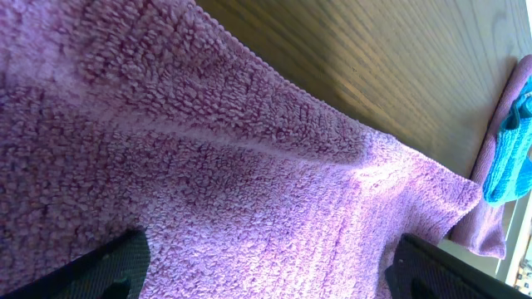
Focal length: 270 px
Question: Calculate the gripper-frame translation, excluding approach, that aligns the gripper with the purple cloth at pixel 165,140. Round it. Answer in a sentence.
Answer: Move 4 centimeters to the left and 3 centimeters up.

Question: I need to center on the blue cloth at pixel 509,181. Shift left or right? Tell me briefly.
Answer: Should be right.

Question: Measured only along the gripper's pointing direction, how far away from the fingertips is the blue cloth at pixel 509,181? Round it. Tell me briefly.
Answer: 25 centimeters.

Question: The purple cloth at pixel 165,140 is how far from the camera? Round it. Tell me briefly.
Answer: Depth: 9 centimeters.

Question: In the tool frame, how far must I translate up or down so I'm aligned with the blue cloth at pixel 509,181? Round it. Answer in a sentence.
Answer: The TCP, moving up or down in the gripper's own frame to center on the blue cloth at pixel 509,181, needs to go 14 centimeters down.

